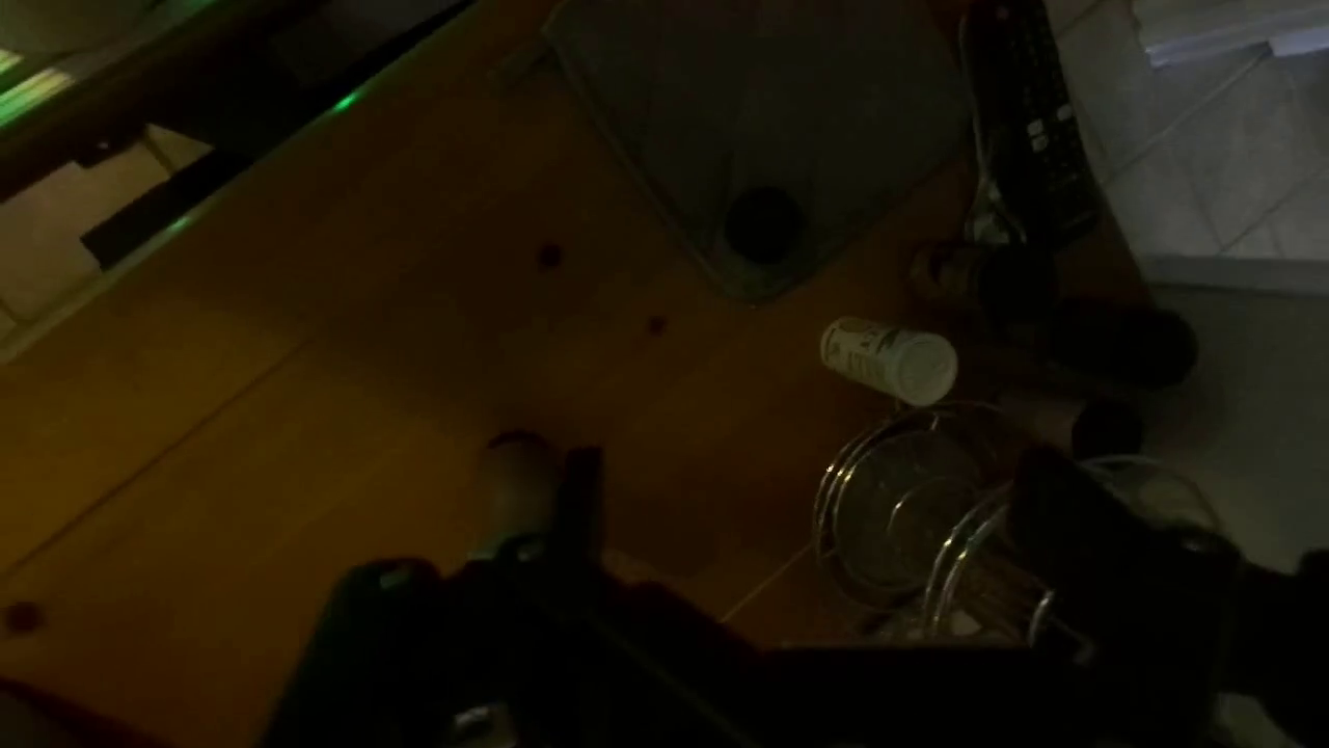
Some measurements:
the bottle at column 897, row 359_width = 37 mm
the bottle at column 897, row 359 depth value = 425 mm
